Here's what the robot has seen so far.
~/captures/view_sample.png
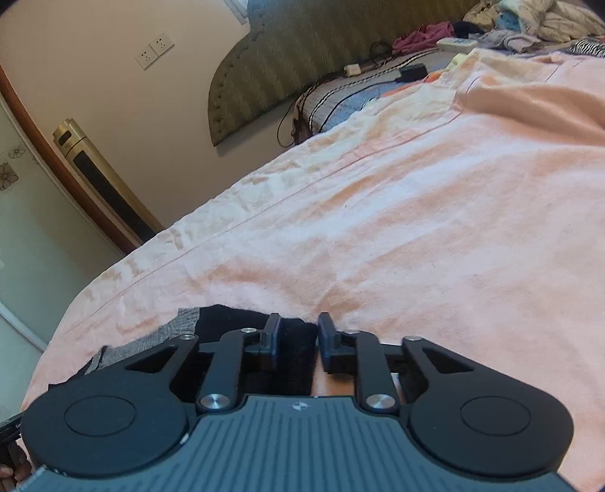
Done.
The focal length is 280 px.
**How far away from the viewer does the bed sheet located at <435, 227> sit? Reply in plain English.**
Its depth is about 15 cm.

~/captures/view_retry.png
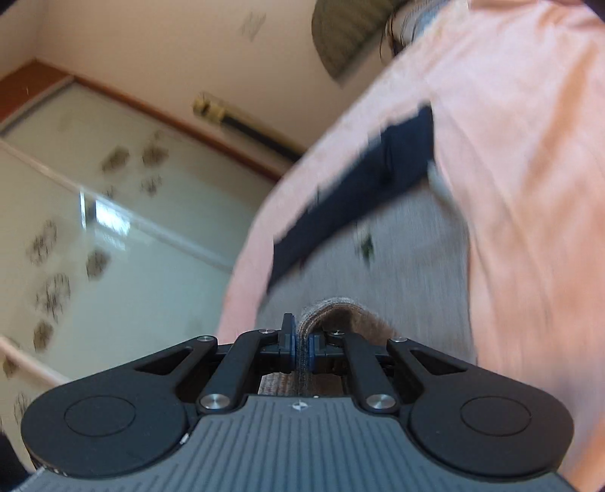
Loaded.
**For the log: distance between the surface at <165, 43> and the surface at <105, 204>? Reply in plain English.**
94 cm

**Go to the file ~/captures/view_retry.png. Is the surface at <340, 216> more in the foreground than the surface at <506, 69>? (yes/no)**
no

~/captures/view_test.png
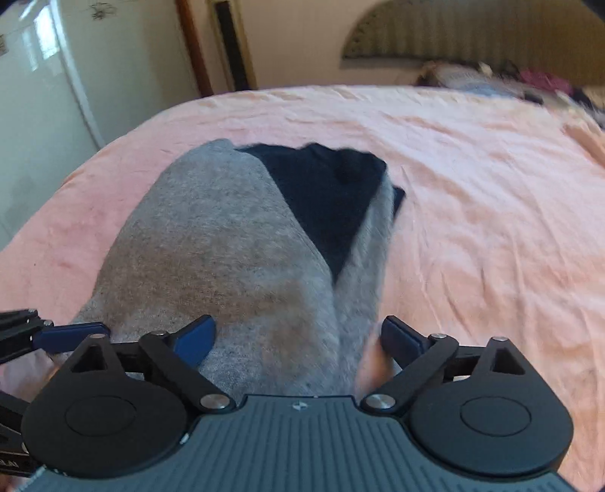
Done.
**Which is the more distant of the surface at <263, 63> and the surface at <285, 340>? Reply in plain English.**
Probably the surface at <263, 63>.

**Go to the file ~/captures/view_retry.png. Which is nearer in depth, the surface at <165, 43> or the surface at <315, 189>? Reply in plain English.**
It's the surface at <315, 189>.

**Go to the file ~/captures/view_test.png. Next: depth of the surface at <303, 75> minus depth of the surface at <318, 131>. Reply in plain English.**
Approximately 77 cm.

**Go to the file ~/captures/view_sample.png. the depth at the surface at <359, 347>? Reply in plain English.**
Depth: 9 cm.

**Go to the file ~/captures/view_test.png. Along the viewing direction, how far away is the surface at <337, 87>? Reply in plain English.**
Its depth is about 51 cm.

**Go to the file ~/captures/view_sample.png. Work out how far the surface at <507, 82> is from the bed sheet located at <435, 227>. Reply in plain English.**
18 cm or so.

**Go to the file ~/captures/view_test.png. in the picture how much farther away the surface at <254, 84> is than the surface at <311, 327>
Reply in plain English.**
94 cm behind.

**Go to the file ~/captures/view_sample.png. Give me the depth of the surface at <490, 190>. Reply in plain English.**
14 cm.

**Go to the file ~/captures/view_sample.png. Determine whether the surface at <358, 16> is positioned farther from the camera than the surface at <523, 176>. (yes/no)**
yes

